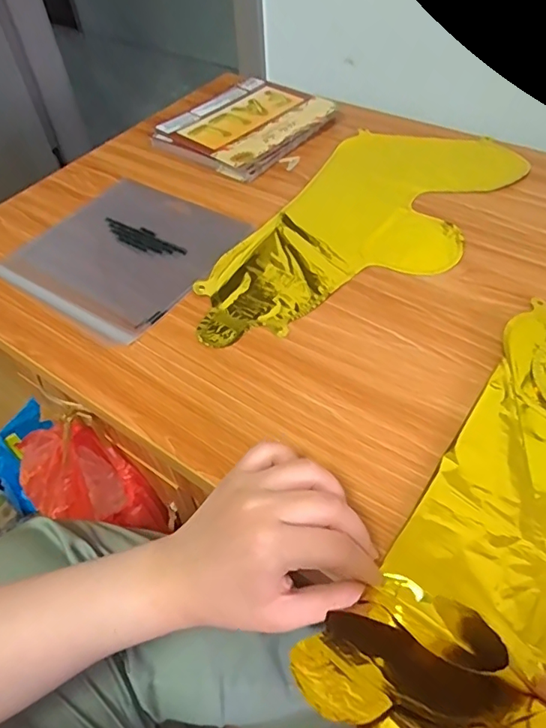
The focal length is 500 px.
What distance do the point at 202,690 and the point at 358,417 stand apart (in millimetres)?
300

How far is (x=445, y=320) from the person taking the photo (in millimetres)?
438

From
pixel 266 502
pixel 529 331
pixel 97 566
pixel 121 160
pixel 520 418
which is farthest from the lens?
pixel 121 160

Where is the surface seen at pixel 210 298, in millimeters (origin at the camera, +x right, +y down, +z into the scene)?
(-58, -61, 466)

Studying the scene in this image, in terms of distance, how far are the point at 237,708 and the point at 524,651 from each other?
306 mm

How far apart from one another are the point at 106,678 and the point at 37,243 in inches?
16.78

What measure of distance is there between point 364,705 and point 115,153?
0.643 metres

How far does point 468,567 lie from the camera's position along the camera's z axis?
305 millimetres

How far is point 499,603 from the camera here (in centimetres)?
29.3

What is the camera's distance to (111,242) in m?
0.537

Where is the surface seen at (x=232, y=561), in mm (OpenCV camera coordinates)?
(-22, 110, 281)

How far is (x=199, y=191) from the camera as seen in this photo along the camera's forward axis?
0.576m

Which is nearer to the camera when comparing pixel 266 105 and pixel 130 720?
pixel 130 720

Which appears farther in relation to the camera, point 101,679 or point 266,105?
point 266,105

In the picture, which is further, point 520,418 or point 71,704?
point 71,704

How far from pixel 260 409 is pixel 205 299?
0.433 feet

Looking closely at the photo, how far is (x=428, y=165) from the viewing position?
564mm

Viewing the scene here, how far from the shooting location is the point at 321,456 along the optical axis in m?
0.362

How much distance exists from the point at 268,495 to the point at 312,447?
84mm

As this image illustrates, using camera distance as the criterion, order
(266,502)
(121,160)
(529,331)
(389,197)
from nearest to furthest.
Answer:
(266,502)
(529,331)
(389,197)
(121,160)

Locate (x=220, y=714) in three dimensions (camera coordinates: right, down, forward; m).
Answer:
(-0.048, 0.325, 0.469)

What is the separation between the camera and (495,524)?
0.320 m

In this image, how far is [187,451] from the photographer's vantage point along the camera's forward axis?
1.220 ft
